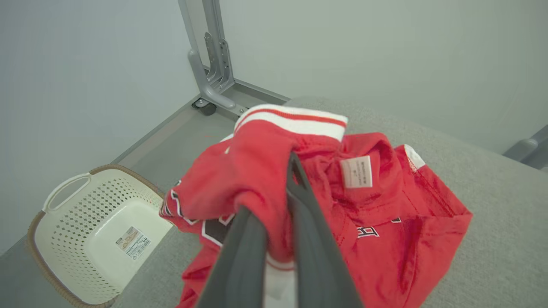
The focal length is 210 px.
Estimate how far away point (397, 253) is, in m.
0.189
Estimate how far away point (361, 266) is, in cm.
18.4
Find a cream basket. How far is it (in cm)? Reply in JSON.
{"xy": [64, 240], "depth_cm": 47.2}
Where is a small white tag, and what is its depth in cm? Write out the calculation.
Position in the image: (356, 170)
Opposite edges: (354, 158), (359, 188)
Span in pixels = √((359 - 354)² + (188 - 158)²) = 30 px
Physical span ≈ 2.9 cm
Depth = focal length × physical span / span in pixels = 210 × 2.9 / 30 = 20.3 cm
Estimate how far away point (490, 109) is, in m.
0.492
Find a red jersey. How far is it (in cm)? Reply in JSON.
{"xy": [385, 222], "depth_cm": 20.4}
